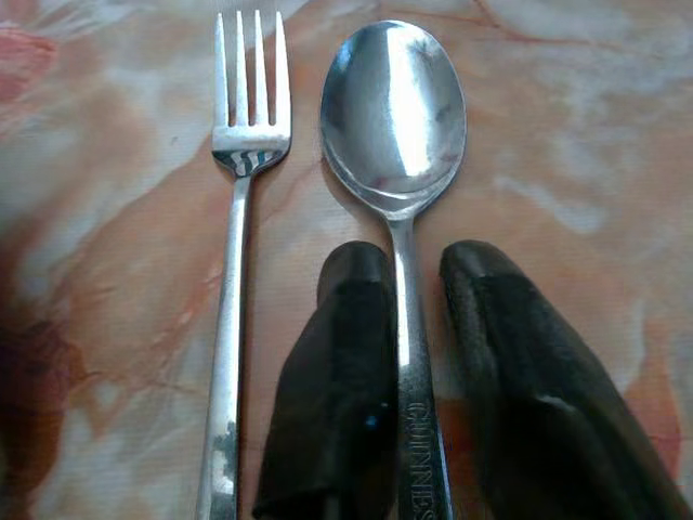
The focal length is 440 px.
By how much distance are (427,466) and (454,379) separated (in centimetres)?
1.8

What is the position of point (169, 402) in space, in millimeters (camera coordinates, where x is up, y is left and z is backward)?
(-33, 40, -98)

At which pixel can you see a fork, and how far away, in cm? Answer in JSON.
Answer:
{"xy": [233, 272], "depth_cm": 10.6}

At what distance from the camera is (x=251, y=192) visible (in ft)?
0.396

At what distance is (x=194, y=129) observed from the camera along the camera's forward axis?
135mm

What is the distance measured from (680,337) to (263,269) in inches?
4.06

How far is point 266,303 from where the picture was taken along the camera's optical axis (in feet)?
0.350

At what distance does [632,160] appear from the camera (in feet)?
0.426

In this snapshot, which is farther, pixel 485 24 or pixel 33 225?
pixel 485 24

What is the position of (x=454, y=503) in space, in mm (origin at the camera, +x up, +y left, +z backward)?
(-47, -21, -83)

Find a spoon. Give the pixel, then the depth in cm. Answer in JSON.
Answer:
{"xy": [395, 108], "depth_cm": 12.7}

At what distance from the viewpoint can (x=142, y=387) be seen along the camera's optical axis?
0.099 metres

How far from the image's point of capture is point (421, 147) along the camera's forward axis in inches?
4.88

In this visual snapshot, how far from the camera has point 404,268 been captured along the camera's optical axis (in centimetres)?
11.1

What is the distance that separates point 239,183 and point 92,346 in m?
0.054

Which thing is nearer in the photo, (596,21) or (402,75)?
(402,75)

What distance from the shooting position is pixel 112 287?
11.0 centimetres

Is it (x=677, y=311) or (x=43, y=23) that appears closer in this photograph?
(x=677, y=311)

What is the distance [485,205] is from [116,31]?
0.475 feet
